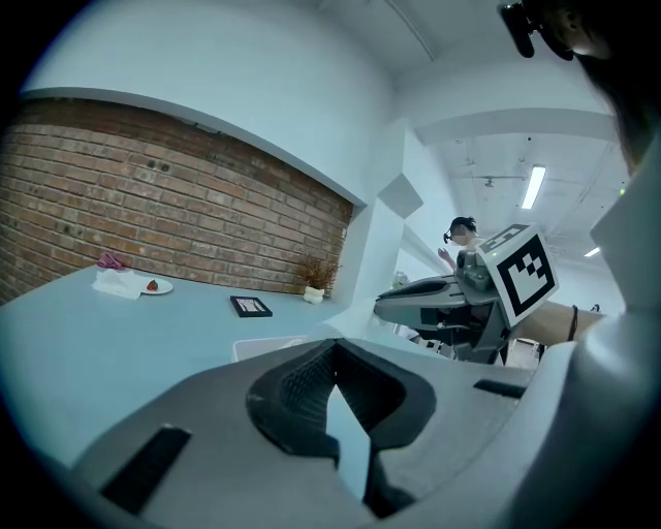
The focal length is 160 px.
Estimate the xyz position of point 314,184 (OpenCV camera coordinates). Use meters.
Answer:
(-0.104, -0.470, 0.864)

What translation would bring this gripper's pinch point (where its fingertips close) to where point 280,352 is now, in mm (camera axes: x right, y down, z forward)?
(-37, -3, -31)

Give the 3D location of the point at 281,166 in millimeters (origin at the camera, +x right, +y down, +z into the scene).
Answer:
(-266, -511, 725)

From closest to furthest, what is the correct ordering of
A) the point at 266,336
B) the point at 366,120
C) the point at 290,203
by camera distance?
the point at 266,336 → the point at 290,203 → the point at 366,120

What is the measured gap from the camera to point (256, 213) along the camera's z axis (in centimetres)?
69.7

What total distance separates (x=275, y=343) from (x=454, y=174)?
350.4cm

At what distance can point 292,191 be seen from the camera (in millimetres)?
792

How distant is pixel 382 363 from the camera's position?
0.07m

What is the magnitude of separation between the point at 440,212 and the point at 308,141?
2159mm

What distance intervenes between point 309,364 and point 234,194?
31.08 inches

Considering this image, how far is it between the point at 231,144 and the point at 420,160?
4.116ft

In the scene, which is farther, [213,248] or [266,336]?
[213,248]

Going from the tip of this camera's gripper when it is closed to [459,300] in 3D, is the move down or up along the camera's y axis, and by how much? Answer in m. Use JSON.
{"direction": "up", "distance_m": 0.019}

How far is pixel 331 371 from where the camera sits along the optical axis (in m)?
0.09

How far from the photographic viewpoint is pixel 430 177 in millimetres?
1648

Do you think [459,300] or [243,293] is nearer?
[459,300]

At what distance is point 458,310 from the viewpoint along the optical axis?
0.411 feet

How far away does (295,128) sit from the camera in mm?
603

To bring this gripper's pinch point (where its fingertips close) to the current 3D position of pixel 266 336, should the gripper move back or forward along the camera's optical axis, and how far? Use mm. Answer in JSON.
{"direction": "forward", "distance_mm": 268}

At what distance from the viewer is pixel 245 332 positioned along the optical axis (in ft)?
1.18

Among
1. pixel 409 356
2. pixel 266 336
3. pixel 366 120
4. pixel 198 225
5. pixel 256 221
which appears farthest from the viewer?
pixel 366 120

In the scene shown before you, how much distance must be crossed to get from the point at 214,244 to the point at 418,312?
0.77 m

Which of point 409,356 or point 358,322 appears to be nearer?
point 409,356

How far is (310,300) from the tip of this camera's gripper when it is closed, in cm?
71.3

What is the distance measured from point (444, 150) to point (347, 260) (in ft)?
8.39

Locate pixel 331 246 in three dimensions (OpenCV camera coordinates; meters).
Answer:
(-0.006, -0.112, 1.016)

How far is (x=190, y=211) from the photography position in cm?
50.9
